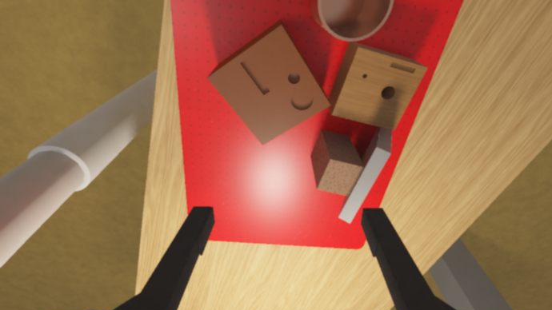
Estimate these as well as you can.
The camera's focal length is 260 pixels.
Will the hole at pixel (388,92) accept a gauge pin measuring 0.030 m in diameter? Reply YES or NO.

NO

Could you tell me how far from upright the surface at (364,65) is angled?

About 90°

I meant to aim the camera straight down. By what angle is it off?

About 33°

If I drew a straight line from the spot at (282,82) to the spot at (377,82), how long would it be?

About 0.122 m

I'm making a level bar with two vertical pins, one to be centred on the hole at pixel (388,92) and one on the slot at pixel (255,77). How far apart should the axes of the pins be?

About 0.171 m

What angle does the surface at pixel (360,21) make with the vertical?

About 0°

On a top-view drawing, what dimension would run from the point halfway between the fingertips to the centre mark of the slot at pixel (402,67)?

About 0.151 m

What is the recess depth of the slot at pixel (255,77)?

About 0.004 m

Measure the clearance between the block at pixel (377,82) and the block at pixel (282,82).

About 0.011 m

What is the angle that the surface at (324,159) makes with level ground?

About 90°

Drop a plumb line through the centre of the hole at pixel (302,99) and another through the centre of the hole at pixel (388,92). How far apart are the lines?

About 0.114 m

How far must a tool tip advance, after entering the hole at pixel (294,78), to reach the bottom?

About 0.006 m

